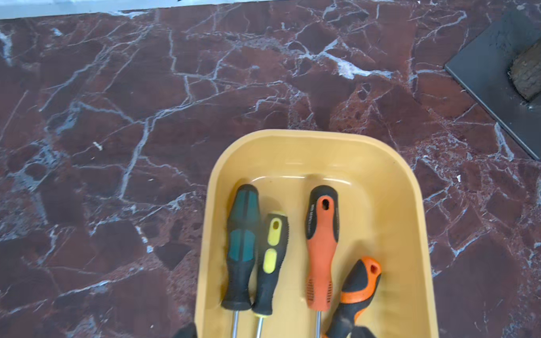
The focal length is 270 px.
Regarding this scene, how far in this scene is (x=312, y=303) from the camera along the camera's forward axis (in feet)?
0.705

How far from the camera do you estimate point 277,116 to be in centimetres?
29.5

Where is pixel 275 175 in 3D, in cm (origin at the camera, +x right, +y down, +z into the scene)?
(0.5, 0.7, 26.6)

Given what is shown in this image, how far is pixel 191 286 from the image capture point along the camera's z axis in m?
0.234

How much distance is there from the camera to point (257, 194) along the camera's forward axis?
24.2cm

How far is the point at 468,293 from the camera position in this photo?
0.248 m

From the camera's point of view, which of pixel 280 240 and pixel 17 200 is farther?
pixel 17 200

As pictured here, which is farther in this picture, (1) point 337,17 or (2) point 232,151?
(1) point 337,17

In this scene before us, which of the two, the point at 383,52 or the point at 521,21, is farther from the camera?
the point at 521,21

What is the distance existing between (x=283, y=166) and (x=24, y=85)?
0.283m

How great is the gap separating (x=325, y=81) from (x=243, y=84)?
0.093 metres

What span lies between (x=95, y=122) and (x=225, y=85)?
13.8 cm

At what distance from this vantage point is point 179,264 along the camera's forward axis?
0.239 meters

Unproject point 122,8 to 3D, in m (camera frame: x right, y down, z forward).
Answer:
(-0.177, -0.178, 0.333)

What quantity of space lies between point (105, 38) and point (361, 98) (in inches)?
11.63

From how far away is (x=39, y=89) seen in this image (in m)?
0.286

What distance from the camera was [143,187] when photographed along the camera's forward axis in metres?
0.260
